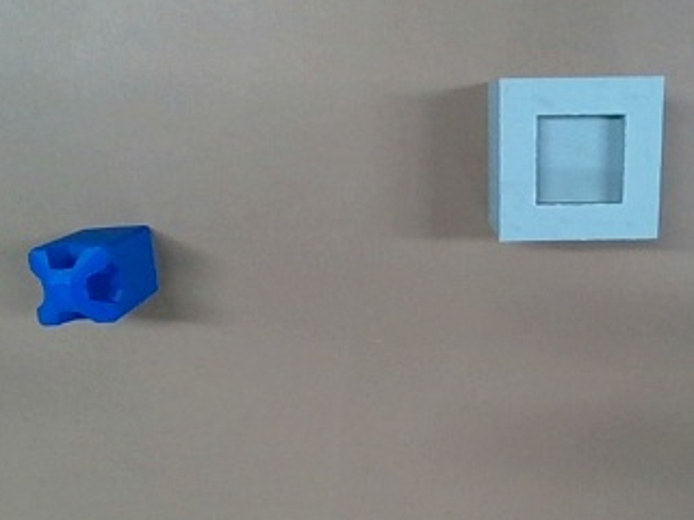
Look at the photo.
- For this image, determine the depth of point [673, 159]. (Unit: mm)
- Point [673, 159] sits about 525 millimetres away.
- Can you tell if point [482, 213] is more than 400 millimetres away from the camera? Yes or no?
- yes
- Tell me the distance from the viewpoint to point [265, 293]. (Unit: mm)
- It's roughly 559 millimetres from the lens.
